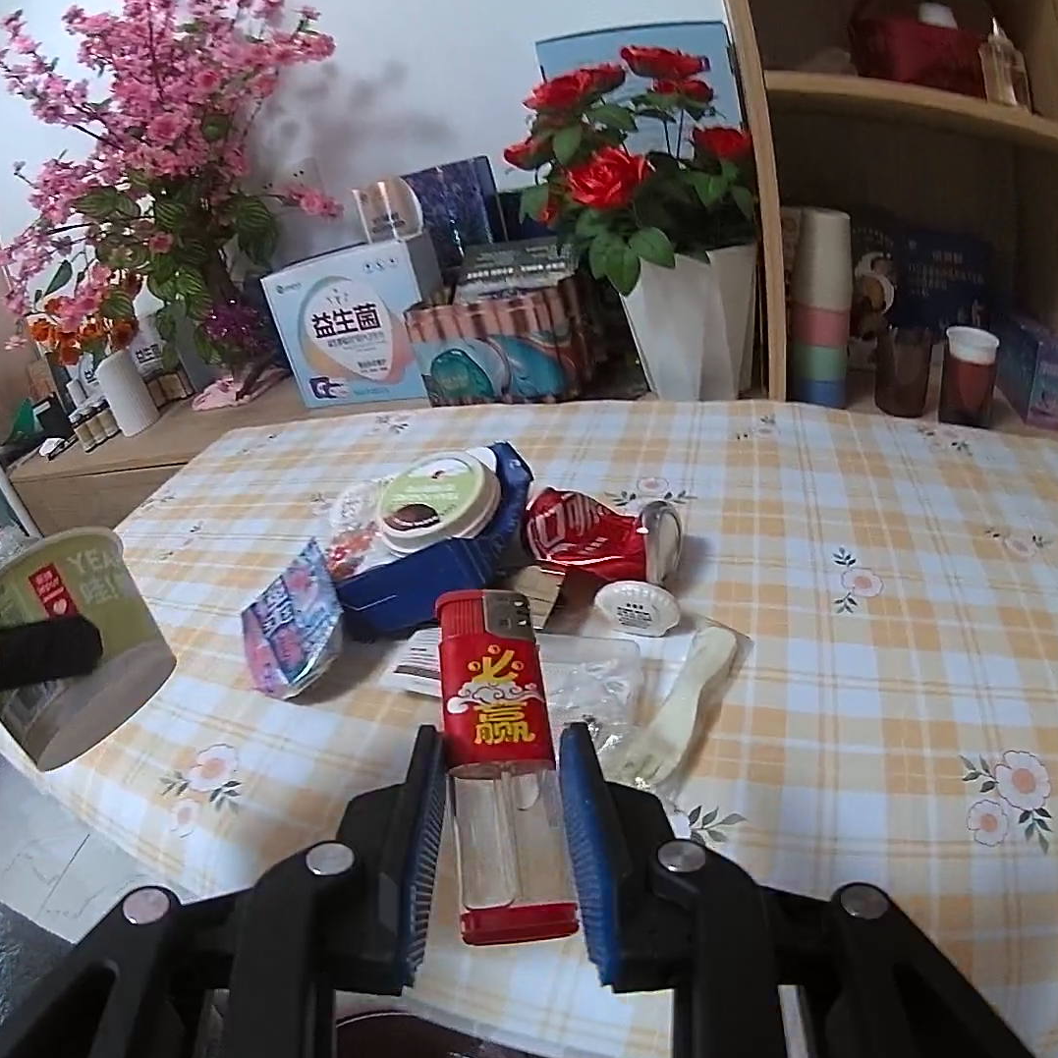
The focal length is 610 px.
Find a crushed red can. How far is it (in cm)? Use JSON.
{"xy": [569, 532], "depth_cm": 40.3}
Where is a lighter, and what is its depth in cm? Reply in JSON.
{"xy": [503, 790], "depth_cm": 11.9}
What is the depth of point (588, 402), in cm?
65.0
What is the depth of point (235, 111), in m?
0.78
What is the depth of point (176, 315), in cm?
105.3
